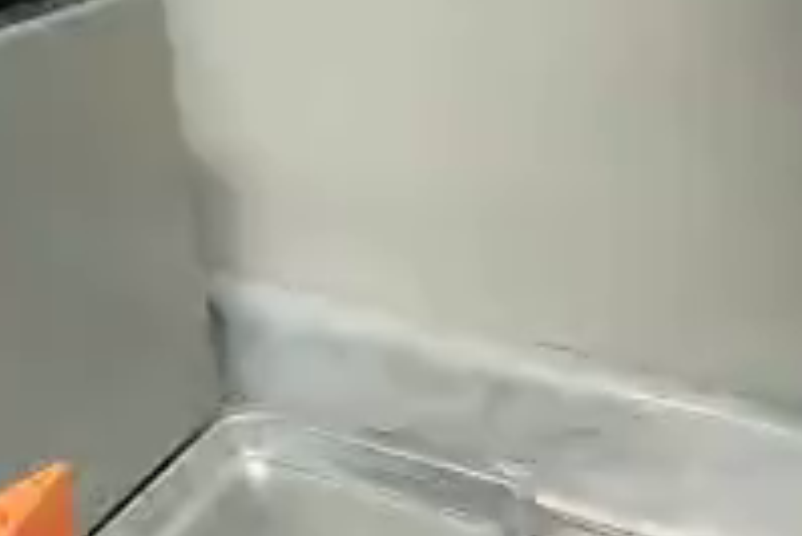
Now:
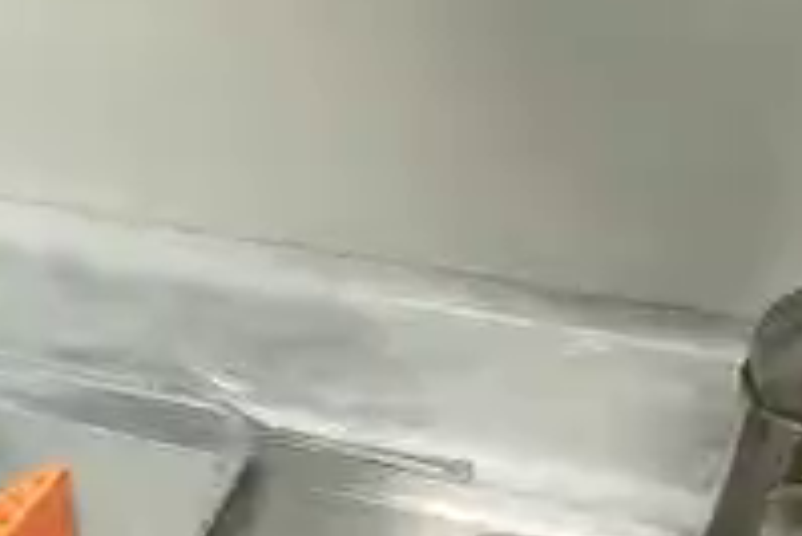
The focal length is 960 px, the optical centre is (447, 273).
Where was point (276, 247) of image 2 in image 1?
[569, 356]
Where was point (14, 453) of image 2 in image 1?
[334, 509]
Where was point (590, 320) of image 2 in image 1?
out of view
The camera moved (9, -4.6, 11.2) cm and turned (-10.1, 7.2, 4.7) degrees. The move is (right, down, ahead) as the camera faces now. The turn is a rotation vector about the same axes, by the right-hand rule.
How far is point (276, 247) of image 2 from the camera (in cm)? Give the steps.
In image 1: (569, 356)
Lens distortion: small
Corrected for the turn = (569, 356) rotated by (10.1, -7.2, -4.7) degrees = (447, 181)
Disparity in x = 447 - 276 = 171 px
Pixels from centre = 447 - 447 = 0 px
Depth = (focal length · move right - pixels from centre · move ahead) / disparity = (960 · 9 - 0 · 11.2) / 171 = (8640 - 0) / 171 = 8640 / 171 = 50.5 cm
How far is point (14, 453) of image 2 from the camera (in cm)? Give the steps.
In image 1: (334, 509)
Lens distortion: small
Corrected for the turn = (334, 509) rotated by (10.1, -7.2, -4.7) degrees = (227, 352)
Disparity in x = 227 - 14 = 213 px
Pixels from centre = 227 - 447 = -220 px
Depth = (focal length · move right - pixels from centre · move ahead) / disparity = (960 · 9 - (-220) · 11.2) / 213 = (8640 - (-2464)) / 213 = 11104 / 213 = 52.1 cm
